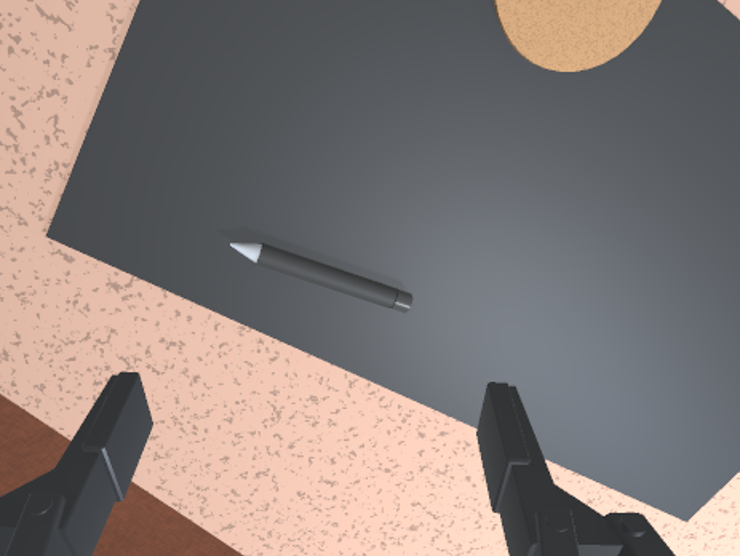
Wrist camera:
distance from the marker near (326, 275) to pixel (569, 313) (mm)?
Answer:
183 mm.
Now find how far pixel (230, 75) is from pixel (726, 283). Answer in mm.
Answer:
374 mm.
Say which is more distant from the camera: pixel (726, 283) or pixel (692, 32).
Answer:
Pixel (726, 283).
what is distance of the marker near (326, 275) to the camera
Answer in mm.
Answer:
358 mm.
